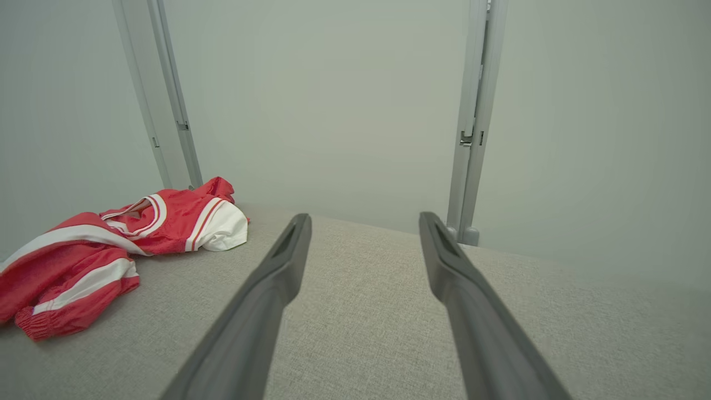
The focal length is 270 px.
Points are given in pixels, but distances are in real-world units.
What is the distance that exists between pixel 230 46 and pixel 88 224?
670 mm

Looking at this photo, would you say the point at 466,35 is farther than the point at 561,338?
Yes

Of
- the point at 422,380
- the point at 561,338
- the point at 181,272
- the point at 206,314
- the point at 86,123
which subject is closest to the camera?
the point at 422,380

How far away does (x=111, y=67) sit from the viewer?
0.761 meters

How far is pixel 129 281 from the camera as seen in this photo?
1.080ft

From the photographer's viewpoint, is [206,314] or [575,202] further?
[575,202]

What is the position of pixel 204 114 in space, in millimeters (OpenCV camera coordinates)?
(-525, -292, 934)

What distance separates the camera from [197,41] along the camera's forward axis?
2.746 feet

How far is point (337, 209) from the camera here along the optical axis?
2.800 feet

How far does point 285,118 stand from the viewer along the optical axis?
2.662ft

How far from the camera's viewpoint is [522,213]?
0.659m

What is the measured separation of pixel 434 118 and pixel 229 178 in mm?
744

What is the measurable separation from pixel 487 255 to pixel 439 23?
497mm

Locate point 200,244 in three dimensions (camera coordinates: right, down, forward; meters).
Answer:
(-0.227, 0.068, 0.397)

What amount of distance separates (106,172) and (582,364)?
1.127 m

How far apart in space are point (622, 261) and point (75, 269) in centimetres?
100.3

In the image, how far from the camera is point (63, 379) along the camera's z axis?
9.17 inches

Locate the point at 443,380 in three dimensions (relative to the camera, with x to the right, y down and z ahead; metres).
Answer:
(0.072, 0.150, 0.220)

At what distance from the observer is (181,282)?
0.343 metres

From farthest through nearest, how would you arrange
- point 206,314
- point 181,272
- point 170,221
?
point 170,221 → point 181,272 → point 206,314

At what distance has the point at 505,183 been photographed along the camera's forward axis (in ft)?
2.138

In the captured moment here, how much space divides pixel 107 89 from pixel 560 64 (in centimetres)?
115.7

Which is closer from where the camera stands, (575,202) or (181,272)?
(181,272)
